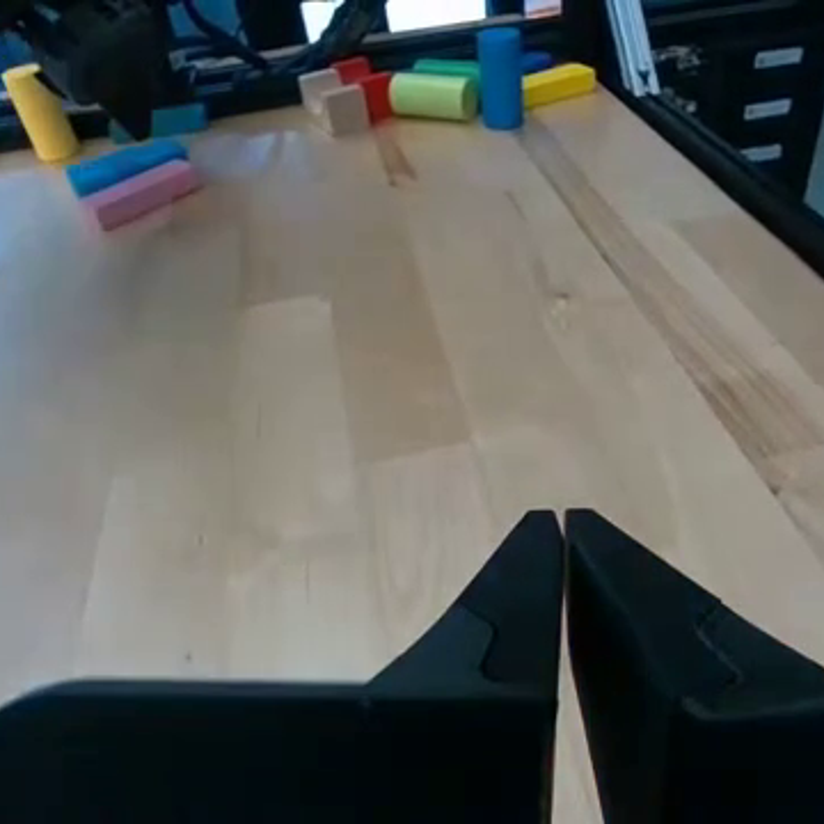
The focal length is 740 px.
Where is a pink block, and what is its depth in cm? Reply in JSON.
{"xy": [152, 191], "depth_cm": 45.9}
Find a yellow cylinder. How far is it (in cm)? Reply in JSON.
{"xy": [35, 101], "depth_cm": 52.1}
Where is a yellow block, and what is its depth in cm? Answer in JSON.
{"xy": [568, 81], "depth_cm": 54.5}
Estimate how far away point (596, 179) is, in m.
0.45
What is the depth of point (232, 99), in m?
0.58
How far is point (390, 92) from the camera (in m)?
0.54
